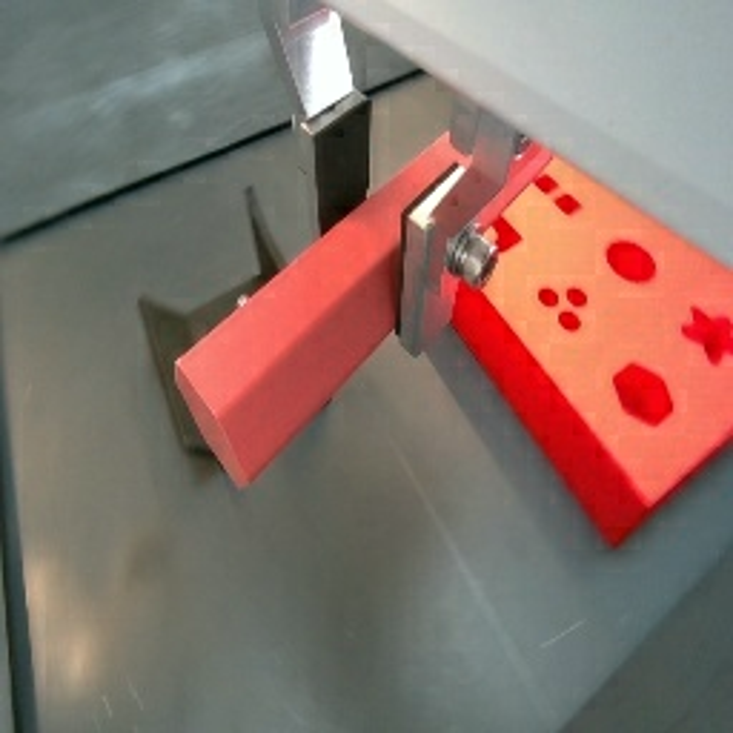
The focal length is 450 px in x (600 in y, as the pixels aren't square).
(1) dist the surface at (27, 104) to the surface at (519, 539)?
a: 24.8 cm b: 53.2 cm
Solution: b
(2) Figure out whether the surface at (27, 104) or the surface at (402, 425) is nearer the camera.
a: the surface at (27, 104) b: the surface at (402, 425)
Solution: b
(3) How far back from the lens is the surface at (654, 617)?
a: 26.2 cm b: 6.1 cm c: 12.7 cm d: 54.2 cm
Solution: a
